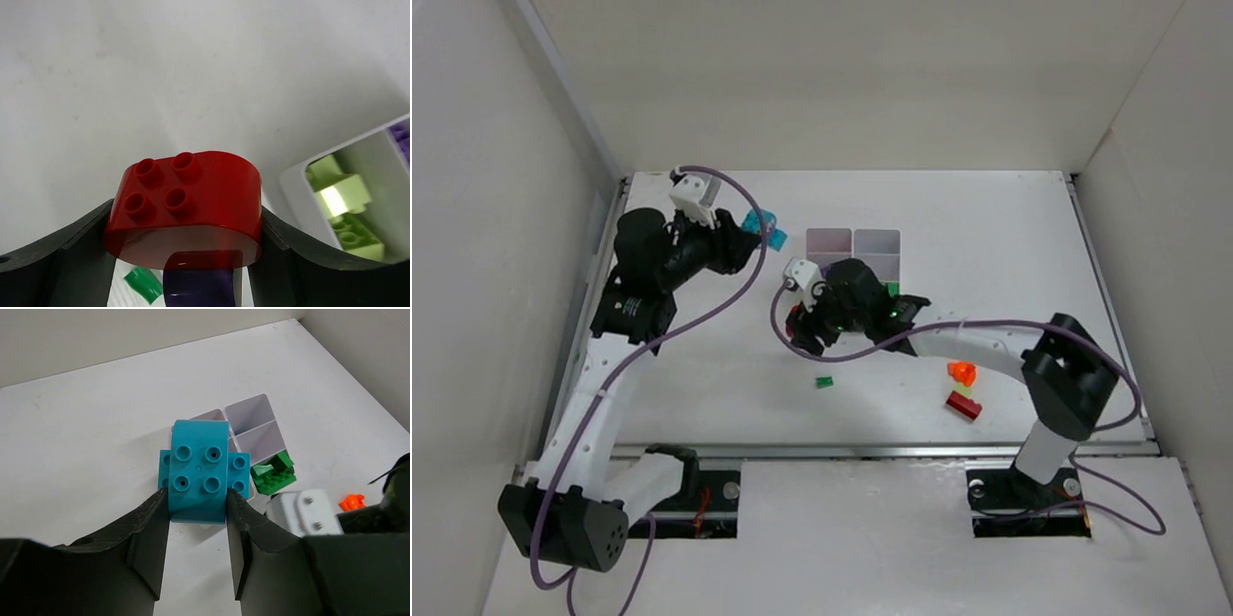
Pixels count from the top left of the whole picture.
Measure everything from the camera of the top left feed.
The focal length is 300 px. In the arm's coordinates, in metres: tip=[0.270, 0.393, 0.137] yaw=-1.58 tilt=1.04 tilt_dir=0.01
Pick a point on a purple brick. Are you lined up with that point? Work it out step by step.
Purple brick: pixel (201, 284)
Spot straight below the gripper: (181, 204)
Offset right in the image ≈ 0.009 m
Offset up in the image ≈ -0.033 m
Image right, in the arm's axes = (cos(yaw), sin(yaw)) = (cos(-1.58), sin(-1.58)) = (-0.009, -1.000)
Image up, in the arm's axes = (-sin(yaw), cos(yaw)) = (1.000, -0.009)
Move = offset right × image right + offset up × image up = 0.009 × (-0.009, -1.000) + (-0.033) × (1.000, -0.009) = (-0.033, -0.009) m
New position = tip + move = (0.270, 0.393) + (-0.033, -0.009) = (0.237, 0.384) m
Distance to move = √((-0.033)² + (-0.009)²) = 0.034 m
Lined up (within 0.02 m)? 0.034 ≥ 0.02, so no
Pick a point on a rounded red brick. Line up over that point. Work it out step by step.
Rounded red brick: pixel (183, 201)
Spot straight below the gripper: (181, 204)
Offset right in the image ≈ 0.004 m
Offset up in the image ≈ -0.001 m
Image right, in the arm's axes = (cos(yaw), sin(yaw)) = (cos(-1.58), sin(-1.58)) = (-0.009, -1.000)
Image up, in the arm's axes = (-sin(yaw), cos(yaw)) = (1.000, -0.009)
Move = offset right × image right + offset up × image up = 0.004 × (-0.009, -1.000) + (-0.001) × (1.000, -0.009) = (-0.001, -0.004) m
New position = tip + move = (0.270, 0.393) + (-0.001, -0.004) = (0.269, 0.389) m
Distance to move = √((-0.001)² + (-0.004)²) = 0.004 m
Lined up before moving (within 0.02 m)? 0.004 < 0.02, so yes
